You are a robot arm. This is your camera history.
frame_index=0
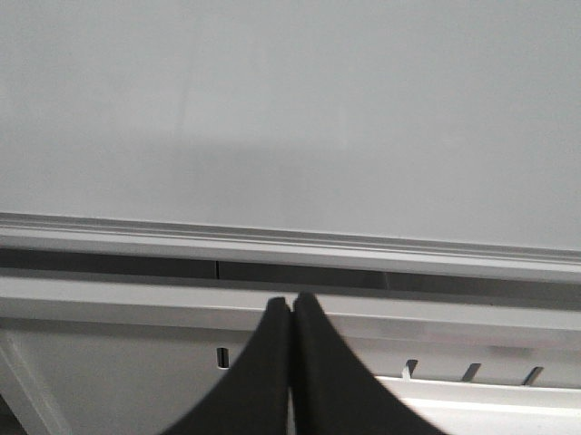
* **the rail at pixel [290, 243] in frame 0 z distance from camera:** 22.7 cm
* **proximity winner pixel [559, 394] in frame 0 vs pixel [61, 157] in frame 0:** Pixel [61, 157] in frame 0
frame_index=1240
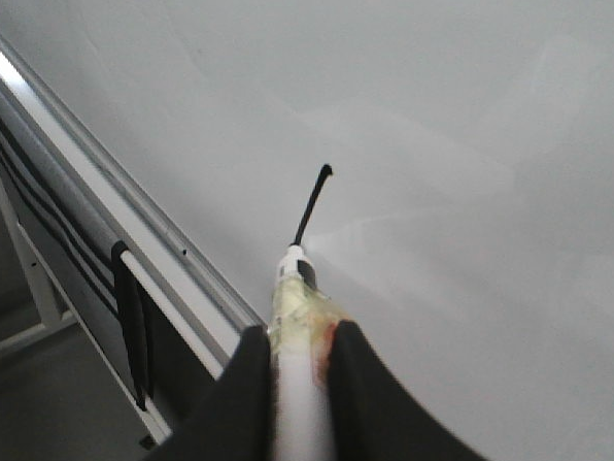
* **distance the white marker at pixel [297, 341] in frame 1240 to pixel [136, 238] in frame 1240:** 28.2 cm
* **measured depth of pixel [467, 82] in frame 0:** 21.8 cm
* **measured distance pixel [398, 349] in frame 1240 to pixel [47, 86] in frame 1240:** 35.4 cm
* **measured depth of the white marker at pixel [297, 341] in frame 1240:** 10.8 cm
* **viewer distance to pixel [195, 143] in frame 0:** 22.5 cm
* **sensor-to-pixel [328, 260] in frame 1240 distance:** 20.0 cm
